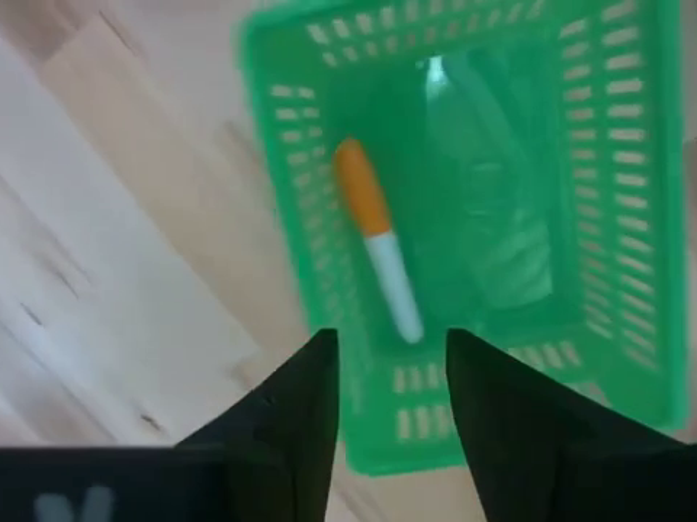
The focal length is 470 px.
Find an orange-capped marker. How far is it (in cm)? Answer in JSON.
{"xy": [360, 187], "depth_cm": 18.0}
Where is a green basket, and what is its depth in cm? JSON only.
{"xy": [506, 99], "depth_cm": 17.7}
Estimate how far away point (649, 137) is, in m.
0.133
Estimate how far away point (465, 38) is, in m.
0.161
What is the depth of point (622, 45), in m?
0.136
